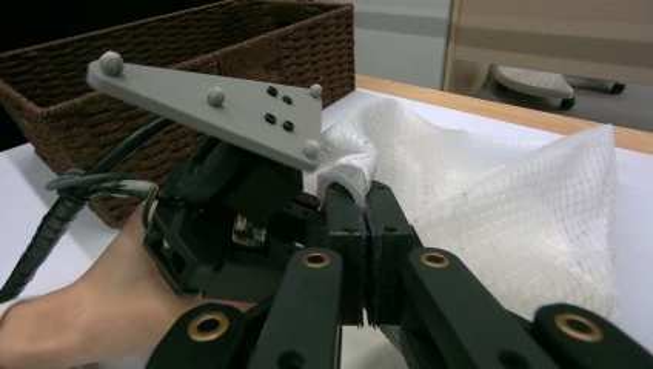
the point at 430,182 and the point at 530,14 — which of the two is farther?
the point at 530,14

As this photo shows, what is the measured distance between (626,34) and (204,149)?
1395 mm

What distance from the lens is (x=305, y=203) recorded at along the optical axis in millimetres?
191

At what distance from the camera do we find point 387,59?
4.895 feet

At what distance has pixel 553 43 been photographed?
1.131 metres

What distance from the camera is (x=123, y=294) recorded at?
15.5cm

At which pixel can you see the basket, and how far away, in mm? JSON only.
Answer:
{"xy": [159, 49], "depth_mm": 506}

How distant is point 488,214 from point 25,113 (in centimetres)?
36.3

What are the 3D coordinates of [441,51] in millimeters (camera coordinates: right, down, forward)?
(471, -544, 1348)

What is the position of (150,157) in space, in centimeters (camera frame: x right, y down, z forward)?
(-15.8, -2.5, 30.1)

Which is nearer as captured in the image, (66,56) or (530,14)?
(66,56)

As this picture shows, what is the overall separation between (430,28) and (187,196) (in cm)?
142.4

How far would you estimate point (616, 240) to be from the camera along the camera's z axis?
249 mm

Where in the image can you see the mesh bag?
[499,202]

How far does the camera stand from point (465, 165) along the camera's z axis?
1.016ft

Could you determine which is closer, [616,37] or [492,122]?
[492,122]

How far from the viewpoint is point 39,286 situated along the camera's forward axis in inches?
10.16

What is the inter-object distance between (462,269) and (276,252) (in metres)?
0.099

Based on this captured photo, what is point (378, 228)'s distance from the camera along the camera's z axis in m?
0.082
